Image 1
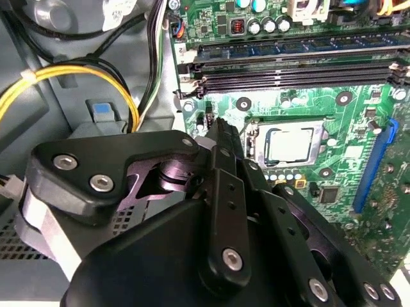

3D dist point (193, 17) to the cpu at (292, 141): 4.8 inches
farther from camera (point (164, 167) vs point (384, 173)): point (384, 173)
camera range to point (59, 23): 7.1 inches
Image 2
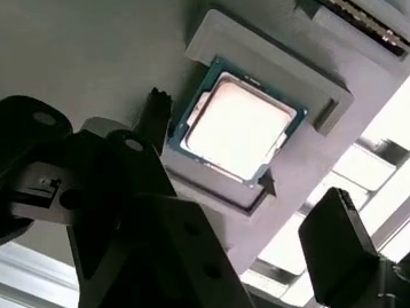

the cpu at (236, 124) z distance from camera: 6.3 inches
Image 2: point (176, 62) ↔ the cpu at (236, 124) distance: 1.2 inches
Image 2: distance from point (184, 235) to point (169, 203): 0.4 inches
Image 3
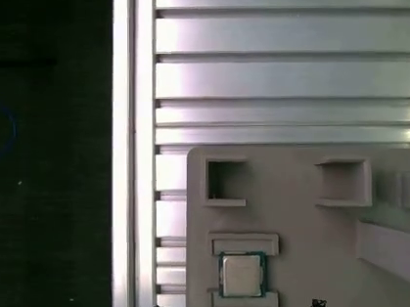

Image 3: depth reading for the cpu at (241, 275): 12.1 inches
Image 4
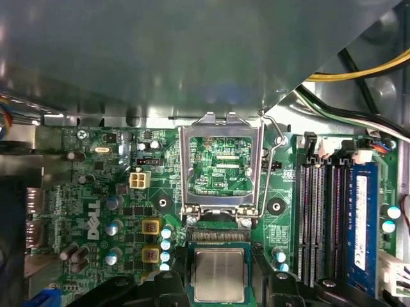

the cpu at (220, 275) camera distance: 5.9 inches
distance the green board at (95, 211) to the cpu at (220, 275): 3.6 inches
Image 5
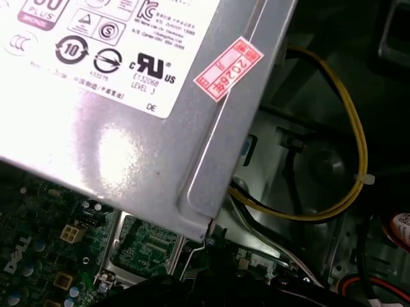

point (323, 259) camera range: 7.5 inches
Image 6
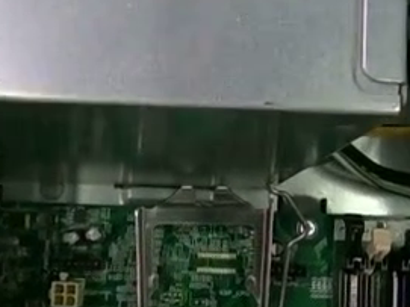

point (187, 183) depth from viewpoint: 8.7 inches
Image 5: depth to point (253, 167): 8.0 inches
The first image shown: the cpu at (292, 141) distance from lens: 8.3 inches
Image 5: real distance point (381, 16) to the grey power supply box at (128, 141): 2.7 inches
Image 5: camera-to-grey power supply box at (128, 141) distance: 2.0 inches
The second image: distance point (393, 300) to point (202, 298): 2.0 inches
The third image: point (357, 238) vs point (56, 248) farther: point (56, 248)
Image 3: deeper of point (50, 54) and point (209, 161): point (50, 54)
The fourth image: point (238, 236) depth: 6.3 inches
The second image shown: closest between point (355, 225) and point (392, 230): point (355, 225)
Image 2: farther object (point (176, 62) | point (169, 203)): point (176, 62)
